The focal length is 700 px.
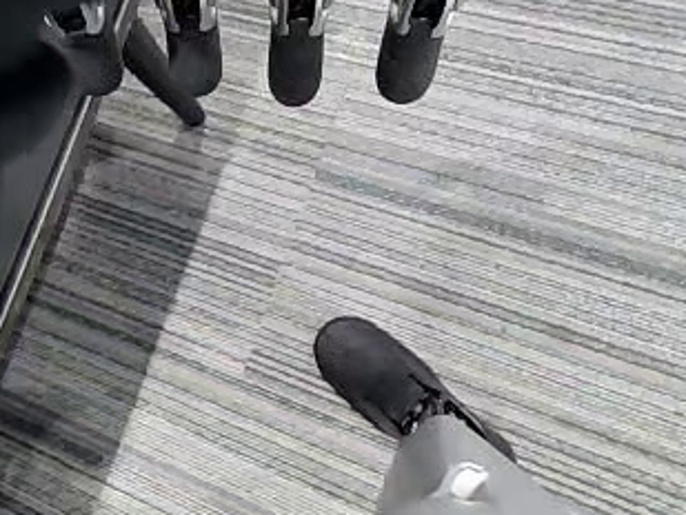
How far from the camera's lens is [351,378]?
578mm

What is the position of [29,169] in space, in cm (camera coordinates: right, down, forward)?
(-18.9, -5.3, 40.2)

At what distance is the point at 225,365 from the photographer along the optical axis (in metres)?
0.625

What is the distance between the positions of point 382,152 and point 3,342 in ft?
1.197

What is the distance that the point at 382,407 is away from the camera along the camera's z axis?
0.556 meters

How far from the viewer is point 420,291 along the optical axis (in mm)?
611

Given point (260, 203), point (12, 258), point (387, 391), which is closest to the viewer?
point (12, 258)

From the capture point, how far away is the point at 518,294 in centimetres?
59.9

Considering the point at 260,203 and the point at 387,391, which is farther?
the point at 260,203

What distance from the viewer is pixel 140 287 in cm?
64.5

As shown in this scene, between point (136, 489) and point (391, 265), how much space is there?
305 millimetres

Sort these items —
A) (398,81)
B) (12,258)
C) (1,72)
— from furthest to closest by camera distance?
(12,258) > (398,81) > (1,72)

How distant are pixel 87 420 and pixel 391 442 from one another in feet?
0.912

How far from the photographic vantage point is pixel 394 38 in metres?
0.166

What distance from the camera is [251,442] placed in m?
0.608

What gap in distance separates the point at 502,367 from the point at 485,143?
0.192 meters

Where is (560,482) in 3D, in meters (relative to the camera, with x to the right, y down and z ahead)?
(0.163, 0.172, 0.566)

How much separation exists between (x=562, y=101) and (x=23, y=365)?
546 millimetres

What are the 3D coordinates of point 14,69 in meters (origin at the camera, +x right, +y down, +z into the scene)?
(-0.031, -0.018, 0.063)

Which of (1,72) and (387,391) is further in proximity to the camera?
(387,391)

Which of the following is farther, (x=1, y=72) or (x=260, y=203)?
(x=260, y=203)

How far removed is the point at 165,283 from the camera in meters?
0.644

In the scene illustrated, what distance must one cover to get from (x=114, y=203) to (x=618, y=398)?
47.0cm
